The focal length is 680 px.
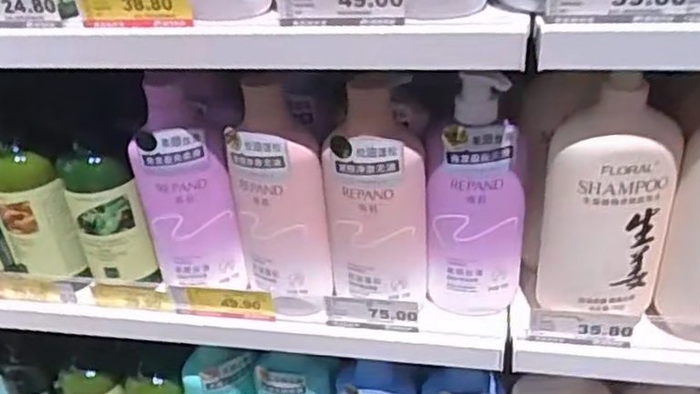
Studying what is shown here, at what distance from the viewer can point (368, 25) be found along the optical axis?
0.492m

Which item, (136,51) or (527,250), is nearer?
(136,51)

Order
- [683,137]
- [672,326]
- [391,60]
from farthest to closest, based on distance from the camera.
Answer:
[672,326] > [683,137] > [391,60]

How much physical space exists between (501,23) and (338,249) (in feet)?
0.829

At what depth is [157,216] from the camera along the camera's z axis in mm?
638

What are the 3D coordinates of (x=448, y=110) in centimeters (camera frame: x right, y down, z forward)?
(8.6, -7.5, 59.0)

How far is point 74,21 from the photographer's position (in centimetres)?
53.7

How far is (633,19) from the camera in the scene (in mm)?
463

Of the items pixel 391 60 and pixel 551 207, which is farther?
pixel 551 207

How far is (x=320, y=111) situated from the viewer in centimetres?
65.7

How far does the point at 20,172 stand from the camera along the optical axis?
26.06 inches

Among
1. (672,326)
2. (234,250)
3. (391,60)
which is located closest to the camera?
(391,60)

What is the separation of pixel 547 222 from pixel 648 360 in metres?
0.161

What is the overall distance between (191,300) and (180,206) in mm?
111

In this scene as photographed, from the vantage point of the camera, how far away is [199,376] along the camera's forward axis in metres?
0.770

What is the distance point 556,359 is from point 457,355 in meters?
0.090

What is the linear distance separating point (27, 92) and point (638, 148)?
22.02 inches

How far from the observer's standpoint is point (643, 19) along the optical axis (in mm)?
461

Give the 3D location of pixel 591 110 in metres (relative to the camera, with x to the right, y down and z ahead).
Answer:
(0.196, -0.070, 0.553)

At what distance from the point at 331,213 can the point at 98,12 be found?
0.816 ft

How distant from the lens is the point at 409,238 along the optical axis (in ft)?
1.990

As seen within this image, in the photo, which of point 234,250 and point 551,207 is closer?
point 551,207

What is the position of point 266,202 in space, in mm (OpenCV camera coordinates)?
(-74, 4, 606)
